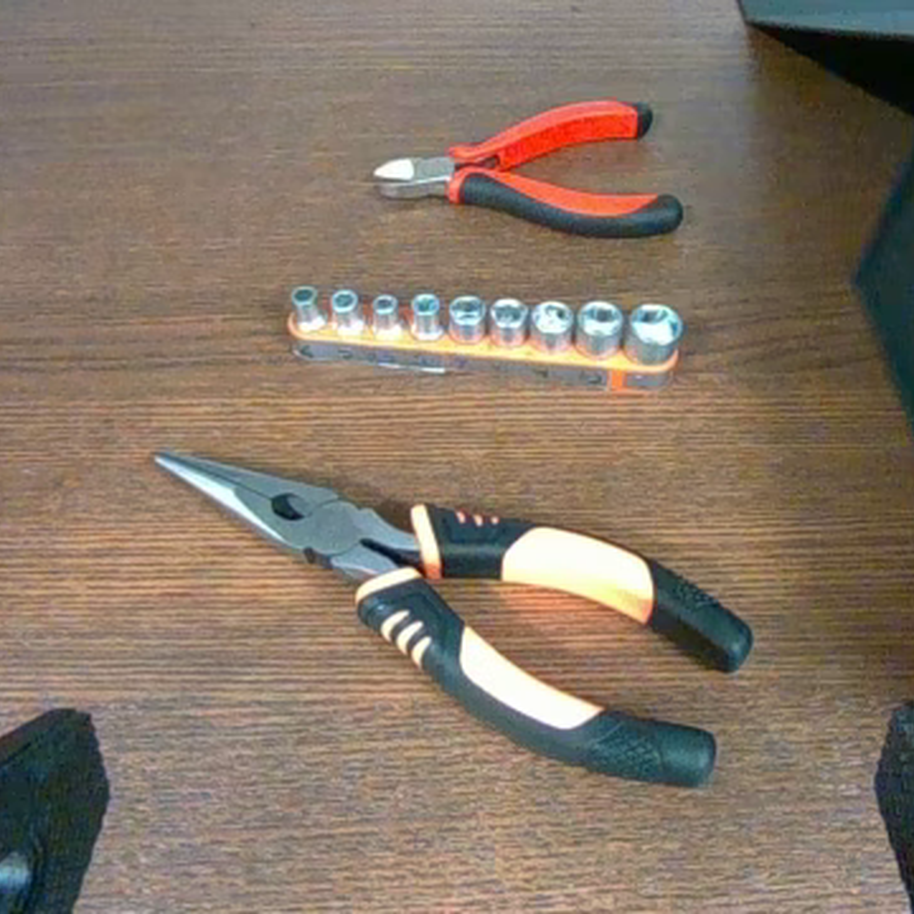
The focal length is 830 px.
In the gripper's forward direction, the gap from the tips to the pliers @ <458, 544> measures 11 cm.
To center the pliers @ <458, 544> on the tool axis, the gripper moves 1 cm to the left and 4 cm down.
